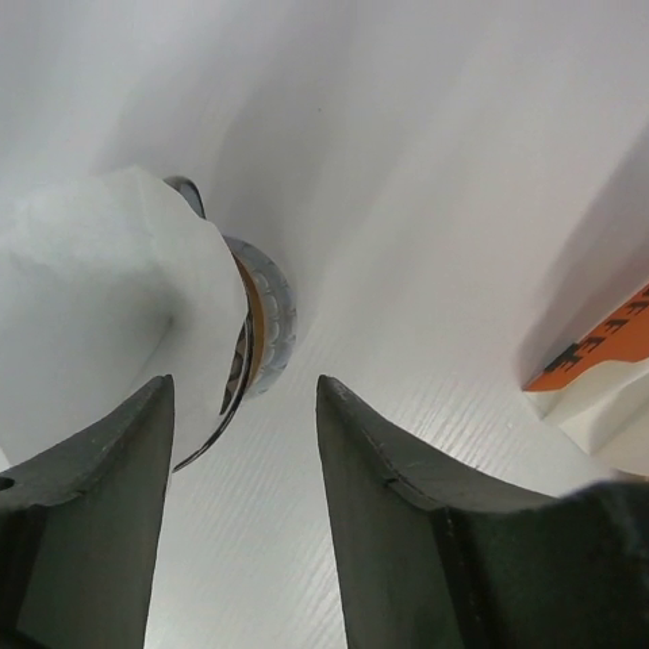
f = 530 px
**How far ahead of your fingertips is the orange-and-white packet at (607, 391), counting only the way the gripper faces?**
5.3 centimetres

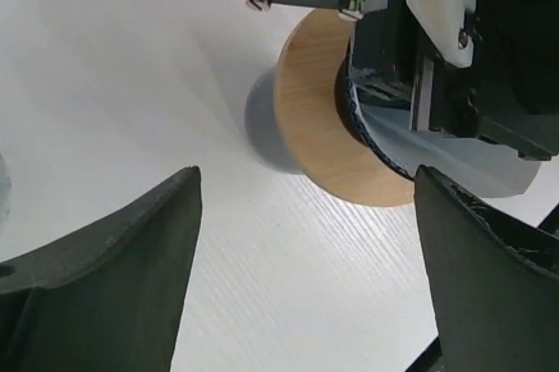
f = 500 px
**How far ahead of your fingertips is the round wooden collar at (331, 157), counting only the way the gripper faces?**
6.5 centimetres

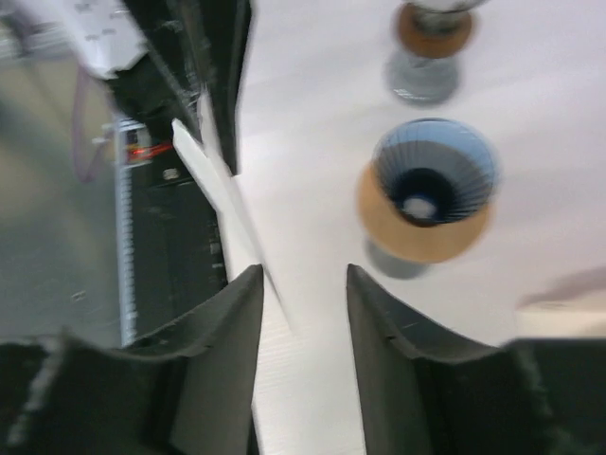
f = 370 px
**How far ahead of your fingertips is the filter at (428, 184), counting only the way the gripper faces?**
17.2 centimetres

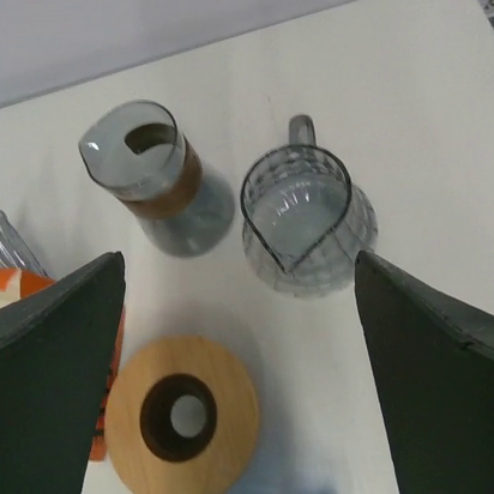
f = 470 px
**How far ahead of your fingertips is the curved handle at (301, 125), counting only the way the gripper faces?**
26.4 centimetres

